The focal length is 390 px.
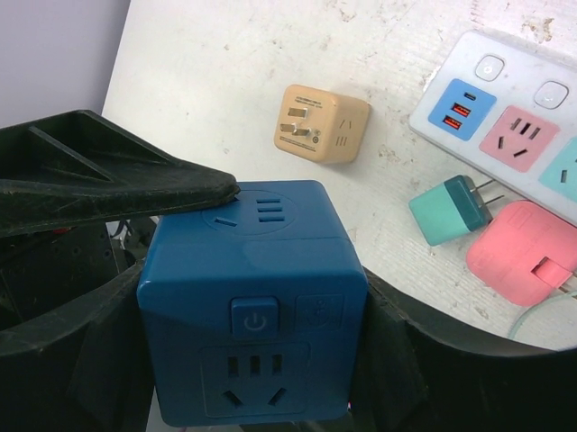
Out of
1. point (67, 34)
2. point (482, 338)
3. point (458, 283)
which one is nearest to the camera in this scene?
point (482, 338)

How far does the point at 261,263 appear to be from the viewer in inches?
3.90

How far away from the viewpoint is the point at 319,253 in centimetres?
10.4

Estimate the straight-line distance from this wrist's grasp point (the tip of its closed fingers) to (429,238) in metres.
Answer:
0.200

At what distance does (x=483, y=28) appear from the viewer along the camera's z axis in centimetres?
30.1

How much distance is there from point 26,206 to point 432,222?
270 mm

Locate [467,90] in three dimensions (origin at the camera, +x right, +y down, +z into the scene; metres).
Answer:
(0.125, -0.088, 0.282)

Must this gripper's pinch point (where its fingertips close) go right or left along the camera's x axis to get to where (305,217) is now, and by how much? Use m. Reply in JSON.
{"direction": "right", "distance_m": 0.019}

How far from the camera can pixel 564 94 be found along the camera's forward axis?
252 millimetres

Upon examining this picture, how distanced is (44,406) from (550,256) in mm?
303

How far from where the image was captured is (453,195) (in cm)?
29.5

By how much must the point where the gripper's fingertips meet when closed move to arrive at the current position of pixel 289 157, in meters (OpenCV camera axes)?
(0.015, -0.080, 0.262)

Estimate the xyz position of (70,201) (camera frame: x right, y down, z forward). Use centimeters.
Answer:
(-6.5, -0.4, 11.3)

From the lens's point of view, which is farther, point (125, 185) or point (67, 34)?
point (67, 34)

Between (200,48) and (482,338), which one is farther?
(200,48)

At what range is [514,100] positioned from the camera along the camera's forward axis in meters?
0.267

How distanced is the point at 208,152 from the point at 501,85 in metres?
0.320

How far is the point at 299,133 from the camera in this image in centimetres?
32.3

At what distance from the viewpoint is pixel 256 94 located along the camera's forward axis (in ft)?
1.415

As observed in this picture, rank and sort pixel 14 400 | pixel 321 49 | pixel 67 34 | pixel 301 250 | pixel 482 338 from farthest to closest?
pixel 67 34 → pixel 321 49 → pixel 301 250 → pixel 482 338 → pixel 14 400

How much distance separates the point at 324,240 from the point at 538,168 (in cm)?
21.7

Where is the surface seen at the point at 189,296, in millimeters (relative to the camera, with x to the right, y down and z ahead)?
(-24, 20, 94)

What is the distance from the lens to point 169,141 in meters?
0.524

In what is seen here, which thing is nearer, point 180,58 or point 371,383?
point 371,383

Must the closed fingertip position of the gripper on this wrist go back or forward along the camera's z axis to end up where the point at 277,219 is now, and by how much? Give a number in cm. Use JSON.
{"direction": "back", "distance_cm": 2.7}

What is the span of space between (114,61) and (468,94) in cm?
56.0
